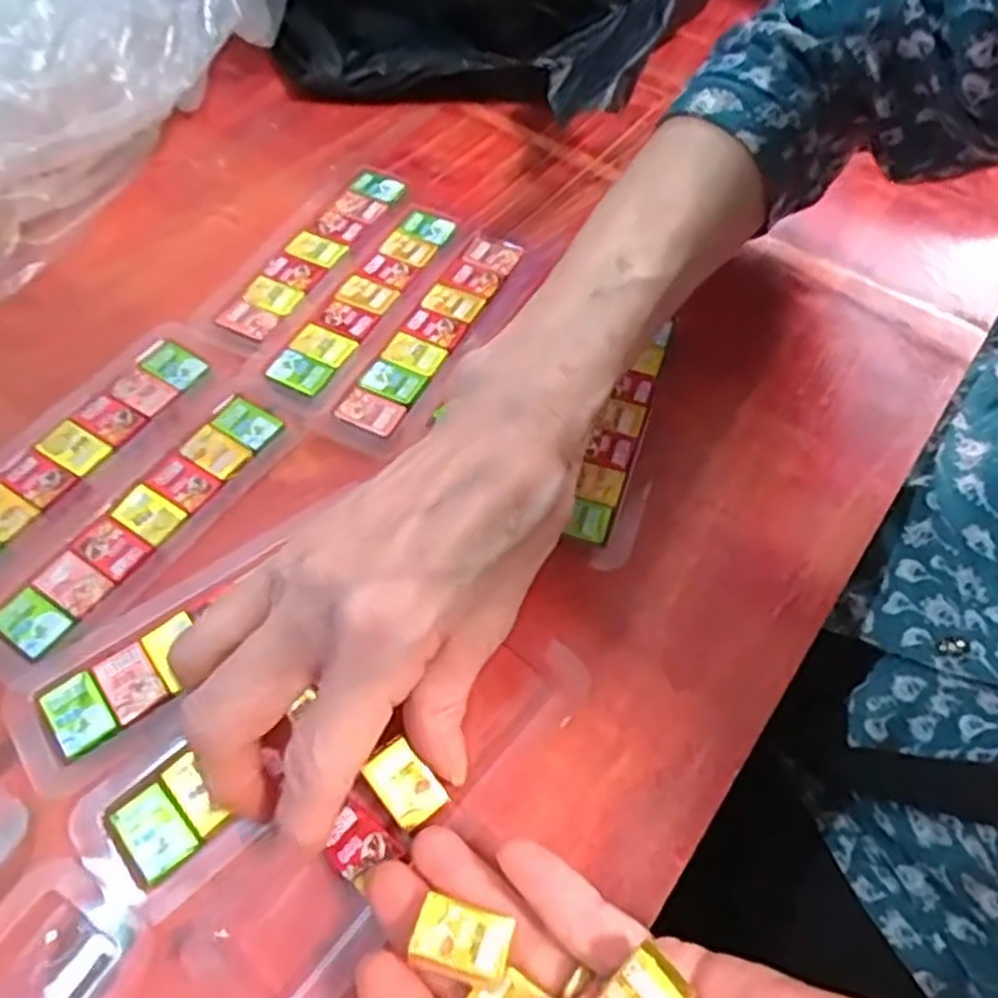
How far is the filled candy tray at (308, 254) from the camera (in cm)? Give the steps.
Edge pixels: (387, 173), (232, 334)
Actual span ≈ 10.7 cm
Span in the image = sqrt((387 - 232)^2 + (334 - 173)^2) = 223 px
Focal length ≈ 760 px
Distance from the camera = focal length * actual span / span in the image = 760 * 10.7 / 223 = 36.5 cm
